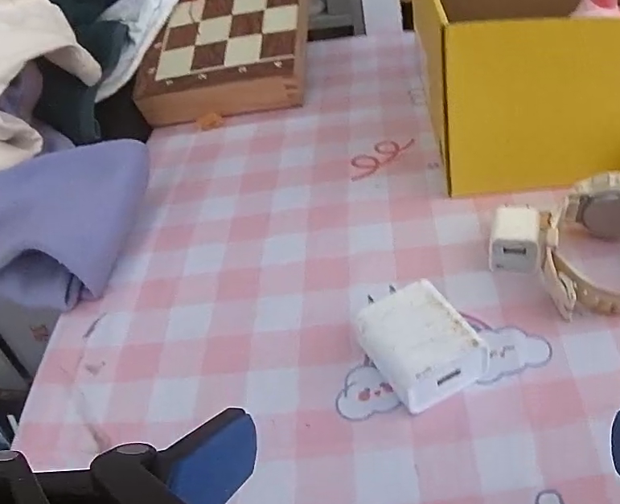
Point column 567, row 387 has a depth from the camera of 25.4 centimetres.
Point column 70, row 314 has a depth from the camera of 36.2 centimetres.
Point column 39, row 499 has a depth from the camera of 8.0 centimetres.
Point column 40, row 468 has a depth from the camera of 27.7 centimetres.
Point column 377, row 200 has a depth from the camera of 38.9 centimetres.
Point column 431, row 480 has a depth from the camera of 23.5 centimetres.
